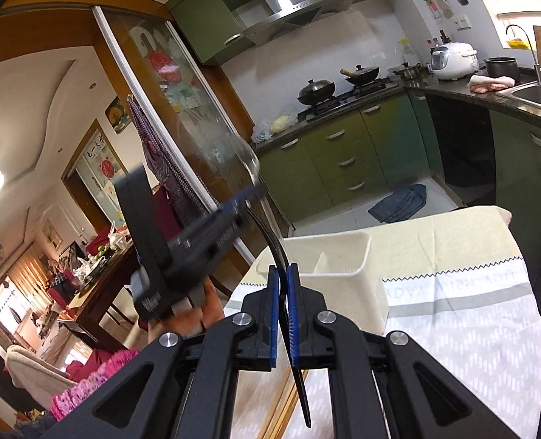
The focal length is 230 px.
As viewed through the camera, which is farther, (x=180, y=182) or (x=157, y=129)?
(x=180, y=182)

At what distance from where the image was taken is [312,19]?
4.422 ft

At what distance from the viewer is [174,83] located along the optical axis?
1.173 m

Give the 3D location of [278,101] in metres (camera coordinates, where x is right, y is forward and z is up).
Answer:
(0.065, 1.934, 1.081)

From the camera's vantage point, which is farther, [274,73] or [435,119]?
[274,73]

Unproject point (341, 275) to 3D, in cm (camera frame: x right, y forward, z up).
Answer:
(7.0, 21.8, -5.5)

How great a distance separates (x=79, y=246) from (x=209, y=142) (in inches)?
159.62

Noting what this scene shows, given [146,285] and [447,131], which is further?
[447,131]

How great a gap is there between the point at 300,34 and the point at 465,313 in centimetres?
221.7

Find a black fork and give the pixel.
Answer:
(281, 300)

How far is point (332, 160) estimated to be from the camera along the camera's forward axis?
1643 mm

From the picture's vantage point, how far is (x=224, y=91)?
176.7 centimetres

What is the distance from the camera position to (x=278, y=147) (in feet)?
5.424

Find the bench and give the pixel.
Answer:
(470, 330)

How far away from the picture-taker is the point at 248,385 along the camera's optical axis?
317 millimetres

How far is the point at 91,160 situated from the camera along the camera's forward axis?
2709 mm

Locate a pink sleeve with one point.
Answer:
(92, 387)

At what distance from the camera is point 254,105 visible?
1.997 m

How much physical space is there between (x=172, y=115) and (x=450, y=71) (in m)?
1.547

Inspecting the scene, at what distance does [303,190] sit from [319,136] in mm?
461
